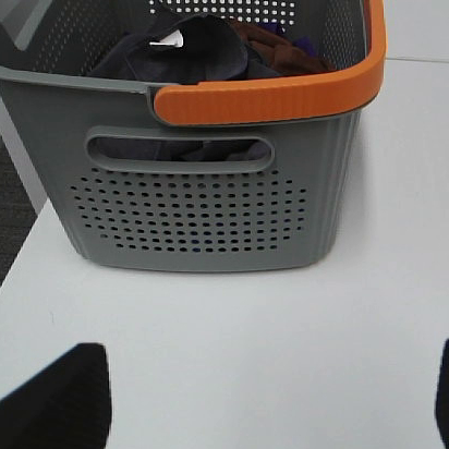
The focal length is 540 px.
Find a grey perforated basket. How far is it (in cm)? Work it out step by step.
Location: (264, 213)
Edge pixels: (21, 135), (352, 135)
Apparent size = 352 - 21 = 331 px
Real size ≈ 21.9 cm
Depth = focal length * real size / apparent size = 540 * 21.9 / 331 = 35.7 cm
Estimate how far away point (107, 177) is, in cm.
37.0
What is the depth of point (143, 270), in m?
0.461
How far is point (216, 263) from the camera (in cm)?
44.1
